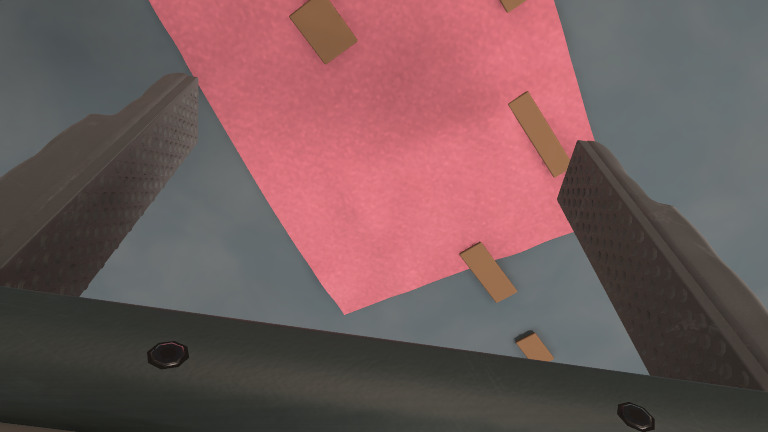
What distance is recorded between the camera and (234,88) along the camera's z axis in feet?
0.84

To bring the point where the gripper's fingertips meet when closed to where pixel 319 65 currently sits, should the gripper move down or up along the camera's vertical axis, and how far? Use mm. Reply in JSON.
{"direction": "up", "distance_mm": 38}

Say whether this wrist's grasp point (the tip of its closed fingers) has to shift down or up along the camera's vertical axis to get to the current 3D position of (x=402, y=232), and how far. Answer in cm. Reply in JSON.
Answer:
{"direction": "down", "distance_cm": 3.4}

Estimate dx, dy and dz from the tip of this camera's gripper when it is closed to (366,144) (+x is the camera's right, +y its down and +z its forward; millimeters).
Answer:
(-9, -6, 62)

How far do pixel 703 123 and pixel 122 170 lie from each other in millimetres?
238

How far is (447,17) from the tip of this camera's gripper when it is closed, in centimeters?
7.0

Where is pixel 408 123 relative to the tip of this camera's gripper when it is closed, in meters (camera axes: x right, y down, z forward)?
(0.010, -0.015, 0.057)

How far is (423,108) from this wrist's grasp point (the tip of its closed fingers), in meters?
0.06

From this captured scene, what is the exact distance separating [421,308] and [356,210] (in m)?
0.07

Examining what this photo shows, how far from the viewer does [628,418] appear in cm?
7.4

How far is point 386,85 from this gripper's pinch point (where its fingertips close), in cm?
5.7

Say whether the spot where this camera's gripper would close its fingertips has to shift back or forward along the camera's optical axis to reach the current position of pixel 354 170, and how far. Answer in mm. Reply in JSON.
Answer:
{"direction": "forward", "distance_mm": 68}

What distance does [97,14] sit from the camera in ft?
0.80

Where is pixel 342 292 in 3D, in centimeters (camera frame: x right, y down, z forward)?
(-2.1, 3.9, 30.7)

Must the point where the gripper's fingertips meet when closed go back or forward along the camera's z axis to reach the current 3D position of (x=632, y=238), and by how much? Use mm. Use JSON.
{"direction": "back", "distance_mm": 51}

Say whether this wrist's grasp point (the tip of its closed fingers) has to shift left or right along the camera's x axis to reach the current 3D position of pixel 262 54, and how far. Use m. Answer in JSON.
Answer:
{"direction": "left", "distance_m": 0.052}

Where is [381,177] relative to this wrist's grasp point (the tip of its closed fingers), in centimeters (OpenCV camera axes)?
(-0.2, 0.8, 7.0)

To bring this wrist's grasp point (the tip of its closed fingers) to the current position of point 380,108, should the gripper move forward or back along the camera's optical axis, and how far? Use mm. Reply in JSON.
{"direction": "forward", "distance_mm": 54}

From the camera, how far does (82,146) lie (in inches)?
5.40
